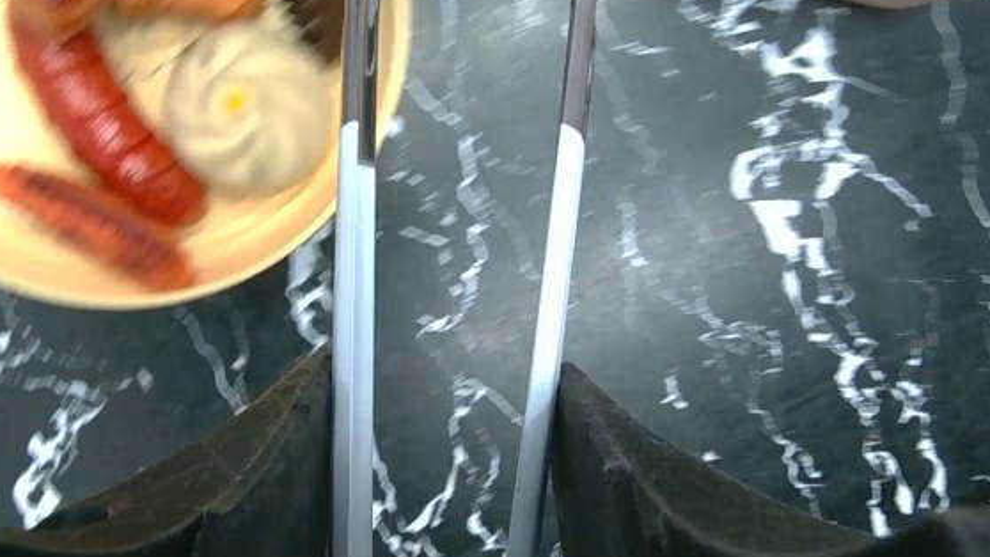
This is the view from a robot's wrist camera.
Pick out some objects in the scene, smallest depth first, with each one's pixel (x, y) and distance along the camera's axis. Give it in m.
beige dumpling: [247, 109], 0.252 m
red sausage: [77, 91], 0.256 m

